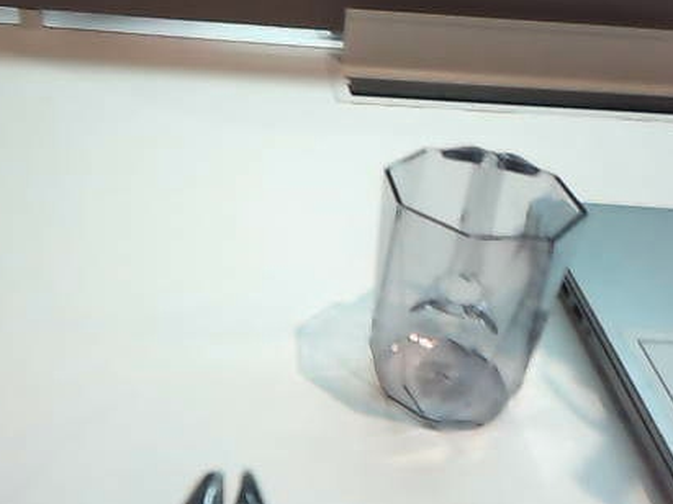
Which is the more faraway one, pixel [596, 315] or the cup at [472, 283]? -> My answer is pixel [596, 315].
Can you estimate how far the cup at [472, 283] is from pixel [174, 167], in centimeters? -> roughly 28.7 cm
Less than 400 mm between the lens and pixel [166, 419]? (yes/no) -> yes
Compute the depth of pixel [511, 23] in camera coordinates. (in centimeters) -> Depth: 73.4 cm.
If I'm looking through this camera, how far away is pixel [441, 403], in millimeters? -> I'd say 331 mm.
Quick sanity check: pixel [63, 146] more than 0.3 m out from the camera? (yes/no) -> yes
